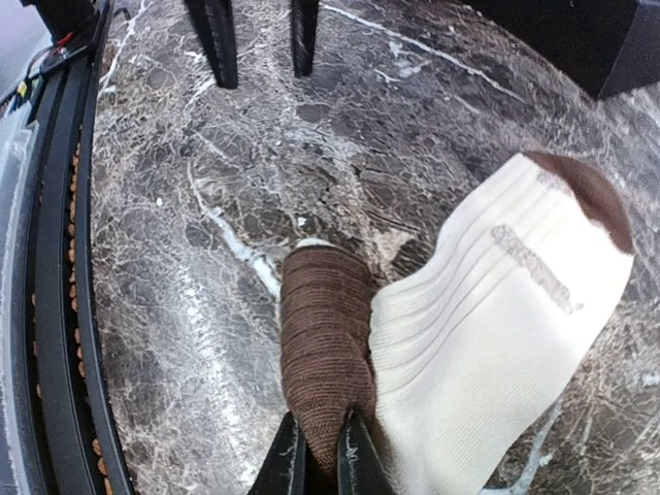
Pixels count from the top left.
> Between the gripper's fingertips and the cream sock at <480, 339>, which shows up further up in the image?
the cream sock at <480, 339>
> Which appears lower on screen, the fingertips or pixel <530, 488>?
pixel <530, 488>
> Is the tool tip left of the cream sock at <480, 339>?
yes
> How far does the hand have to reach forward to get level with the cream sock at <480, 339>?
about 21mm
